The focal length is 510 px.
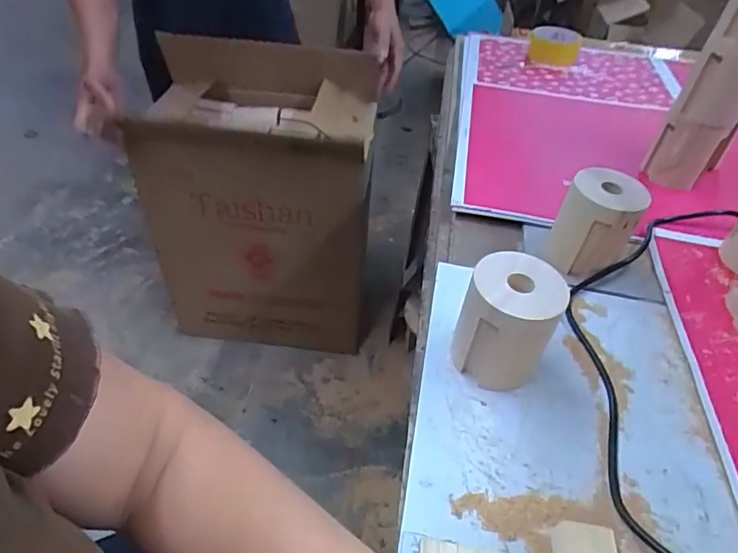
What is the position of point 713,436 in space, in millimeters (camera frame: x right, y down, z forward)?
(304, 141, 453)

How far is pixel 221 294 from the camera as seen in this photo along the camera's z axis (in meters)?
1.20

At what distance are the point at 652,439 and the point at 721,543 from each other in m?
0.09

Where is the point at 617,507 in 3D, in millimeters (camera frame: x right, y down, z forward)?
(190, 177, 391)

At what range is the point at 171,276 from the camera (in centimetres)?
117.4

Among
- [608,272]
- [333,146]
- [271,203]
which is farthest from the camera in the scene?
[271,203]

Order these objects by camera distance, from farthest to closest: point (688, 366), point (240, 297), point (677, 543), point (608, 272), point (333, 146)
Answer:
point (240, 297), point (333, 146), point (608, 272), point (688, 366), point (677, 543)

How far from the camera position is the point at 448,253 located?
0.64 meters

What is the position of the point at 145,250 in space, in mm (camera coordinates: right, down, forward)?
(-710, -84, 1628)

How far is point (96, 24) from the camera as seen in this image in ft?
2.98

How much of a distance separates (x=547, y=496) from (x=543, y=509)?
12 mm

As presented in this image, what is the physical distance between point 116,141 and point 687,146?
0.92 meters

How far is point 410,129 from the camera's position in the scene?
2354 mm

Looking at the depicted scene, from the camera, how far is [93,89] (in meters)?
0.88

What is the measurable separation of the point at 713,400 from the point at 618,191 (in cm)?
22.7

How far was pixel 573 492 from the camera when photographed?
1.310 ft

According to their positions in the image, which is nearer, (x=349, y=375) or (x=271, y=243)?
(x=271, y=243)

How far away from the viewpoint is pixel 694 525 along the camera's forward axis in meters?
0.39

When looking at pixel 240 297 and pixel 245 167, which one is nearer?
pixel 245 167

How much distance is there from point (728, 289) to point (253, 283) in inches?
36.26

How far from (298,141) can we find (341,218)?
0.23 m

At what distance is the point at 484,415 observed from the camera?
44.5cm

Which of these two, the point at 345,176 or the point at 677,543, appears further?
the point at 345,176
